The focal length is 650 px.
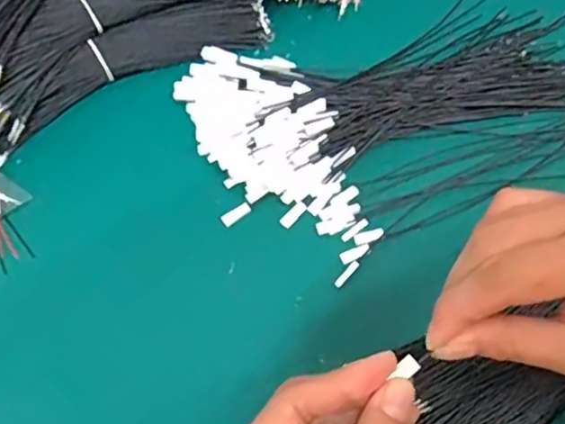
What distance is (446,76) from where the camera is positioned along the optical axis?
1.497 feet

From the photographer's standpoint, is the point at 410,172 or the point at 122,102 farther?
the point at 122,102

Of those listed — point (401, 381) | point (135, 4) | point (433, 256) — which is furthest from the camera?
point (135, 4)

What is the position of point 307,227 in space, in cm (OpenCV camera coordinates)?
(1.8, 1.1, 43.2)

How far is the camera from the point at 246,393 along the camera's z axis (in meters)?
0.39

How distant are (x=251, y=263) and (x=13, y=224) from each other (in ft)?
0.54

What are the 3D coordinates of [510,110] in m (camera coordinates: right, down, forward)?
(0.161, -0.071, 0.446)

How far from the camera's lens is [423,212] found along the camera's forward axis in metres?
0.43

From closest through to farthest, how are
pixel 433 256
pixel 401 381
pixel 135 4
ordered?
pixel 401 381 → pixel 433 256 → pixel 135 4

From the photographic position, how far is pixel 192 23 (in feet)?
1.57

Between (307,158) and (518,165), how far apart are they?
0.474 feet

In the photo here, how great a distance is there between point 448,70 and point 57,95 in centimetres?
27.2

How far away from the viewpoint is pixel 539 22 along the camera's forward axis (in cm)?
46.8

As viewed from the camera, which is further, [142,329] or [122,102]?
[122,102]

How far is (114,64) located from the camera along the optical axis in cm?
48.0

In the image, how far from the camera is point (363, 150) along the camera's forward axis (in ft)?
1.45

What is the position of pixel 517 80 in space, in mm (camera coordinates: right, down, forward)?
(169, -93, 452)

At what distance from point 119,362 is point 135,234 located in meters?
0.09

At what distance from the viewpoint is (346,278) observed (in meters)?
0.41

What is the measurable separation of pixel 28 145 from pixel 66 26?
0.09m

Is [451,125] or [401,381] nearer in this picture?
[401,381]

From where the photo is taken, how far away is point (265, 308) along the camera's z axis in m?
0.41

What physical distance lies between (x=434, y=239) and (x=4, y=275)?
28.4cm
